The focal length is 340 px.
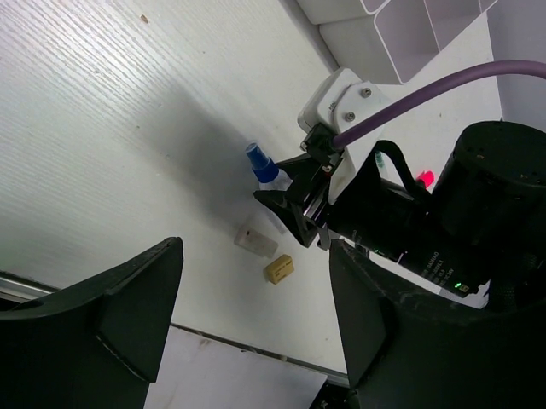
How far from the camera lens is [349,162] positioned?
202 mm

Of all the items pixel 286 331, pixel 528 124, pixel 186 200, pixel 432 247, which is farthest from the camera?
pixel 528 124

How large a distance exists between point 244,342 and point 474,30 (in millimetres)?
658

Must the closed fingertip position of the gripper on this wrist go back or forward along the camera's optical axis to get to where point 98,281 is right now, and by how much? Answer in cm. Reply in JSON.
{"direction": "back", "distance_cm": 5.6}

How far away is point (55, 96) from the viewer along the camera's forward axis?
22.5cm

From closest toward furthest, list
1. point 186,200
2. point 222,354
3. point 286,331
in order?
point 186,200 → point 222,354 → point 286,331

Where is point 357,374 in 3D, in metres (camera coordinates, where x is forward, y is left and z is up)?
(0.101, -0.028, -0.051)

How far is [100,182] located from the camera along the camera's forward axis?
257 millimetres

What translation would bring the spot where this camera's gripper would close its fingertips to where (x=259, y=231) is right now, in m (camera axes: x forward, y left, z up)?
(0.228, 0.002, -0.010)

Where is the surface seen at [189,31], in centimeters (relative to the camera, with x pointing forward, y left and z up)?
(27.2, 6.3, 14.5)

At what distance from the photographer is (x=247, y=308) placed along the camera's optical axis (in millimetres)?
397

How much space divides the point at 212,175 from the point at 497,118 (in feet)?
2.564

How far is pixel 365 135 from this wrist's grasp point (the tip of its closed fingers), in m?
0.097

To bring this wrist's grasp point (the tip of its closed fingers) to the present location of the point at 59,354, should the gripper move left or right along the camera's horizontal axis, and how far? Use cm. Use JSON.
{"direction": "left", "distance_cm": 3.4}

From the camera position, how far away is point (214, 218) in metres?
0.334

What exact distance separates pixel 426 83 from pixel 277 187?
1.187 ft

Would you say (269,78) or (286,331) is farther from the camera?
(286,331)

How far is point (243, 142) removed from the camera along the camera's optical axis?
1.095 feet

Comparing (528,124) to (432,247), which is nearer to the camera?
(432,247)

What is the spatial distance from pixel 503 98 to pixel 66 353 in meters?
0.999

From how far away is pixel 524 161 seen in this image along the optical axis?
171 mm

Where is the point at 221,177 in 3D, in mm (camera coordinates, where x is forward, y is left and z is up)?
(327, 44, 29)

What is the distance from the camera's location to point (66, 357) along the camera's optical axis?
2.55 inches

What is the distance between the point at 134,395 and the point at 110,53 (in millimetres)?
231

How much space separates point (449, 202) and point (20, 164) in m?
0.275

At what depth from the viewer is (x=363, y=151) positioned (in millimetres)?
198
